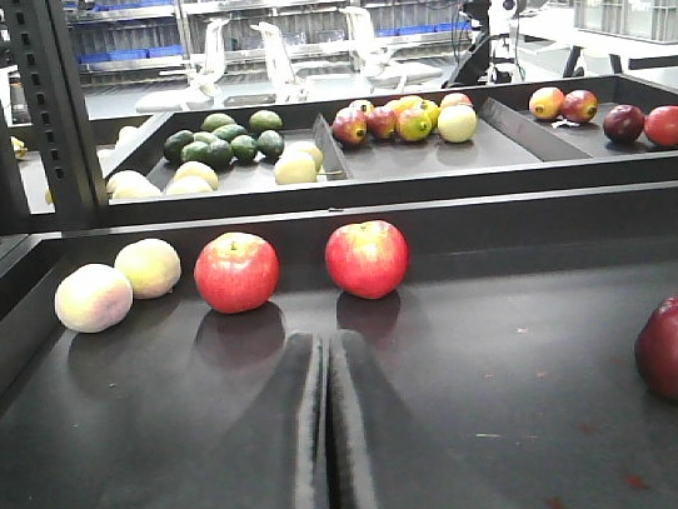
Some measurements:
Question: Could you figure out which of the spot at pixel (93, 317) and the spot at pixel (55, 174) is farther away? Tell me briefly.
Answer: Farther: the spot at pixel (55, 174)

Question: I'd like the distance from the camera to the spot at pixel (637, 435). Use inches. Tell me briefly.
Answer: 19.8 inches, roughly.

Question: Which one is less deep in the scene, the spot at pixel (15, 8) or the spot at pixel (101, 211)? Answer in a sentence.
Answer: The spot at pixel (15, 8) is closer.

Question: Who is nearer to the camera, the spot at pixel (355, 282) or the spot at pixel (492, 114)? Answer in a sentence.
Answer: It's the spot at pixel (355, 282).

